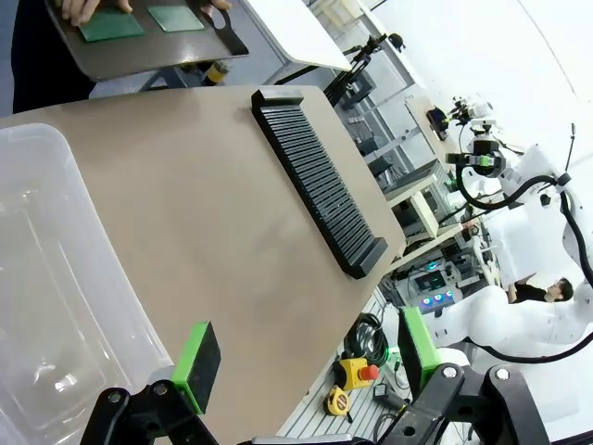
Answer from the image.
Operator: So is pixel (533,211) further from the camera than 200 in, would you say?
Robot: No.
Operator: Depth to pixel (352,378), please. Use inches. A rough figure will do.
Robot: 30 in.
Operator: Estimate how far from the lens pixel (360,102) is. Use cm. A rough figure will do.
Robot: 376 cm.
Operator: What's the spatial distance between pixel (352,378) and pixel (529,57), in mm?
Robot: 3762 mm.
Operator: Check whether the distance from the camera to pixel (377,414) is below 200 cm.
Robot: Yes.
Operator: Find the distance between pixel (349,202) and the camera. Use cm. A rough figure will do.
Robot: 87 cm.
